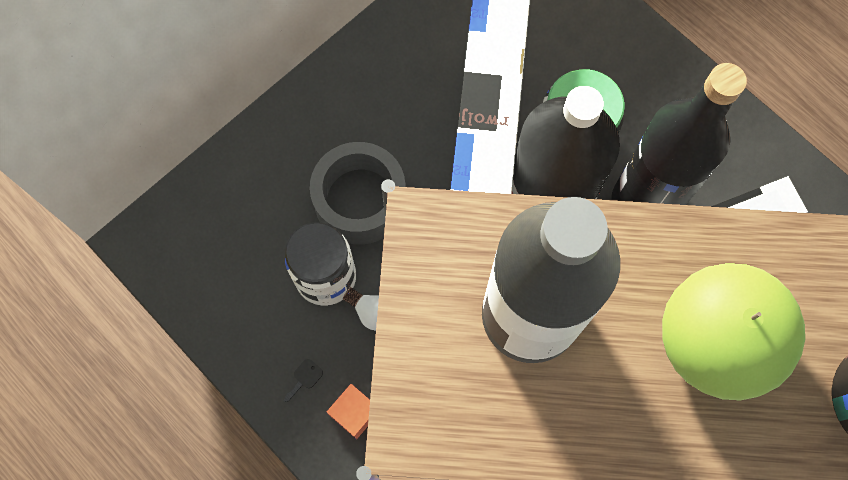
[request] Taking the bottle located at (682,143) as the reference, how far behind it is the bulb located at (364,306) in depth, in centimetres? Format: JSON
[reply] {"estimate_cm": 14.1}
[request] Can you measure the box located at (491,97) to the spot at pixel (457,262), in centimetres? Format: JSON
[reply] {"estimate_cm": 28.7}
[request] Please tell me the depth of the box located at (491,97) as seen from the camera. Give it in centimetres. Format: JSON
[reply] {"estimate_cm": 86.7}
[request] Guess how far the spot at pixel (181,389) is from the lens. Give it in centimetres. Format: JSON
[reply] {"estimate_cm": 180.2}
[request] Please tell me the depth of the spot at pixel (57,233) as seen from the camera. Give it in centimetres. Format: JSON
[reply] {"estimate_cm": 189.6}
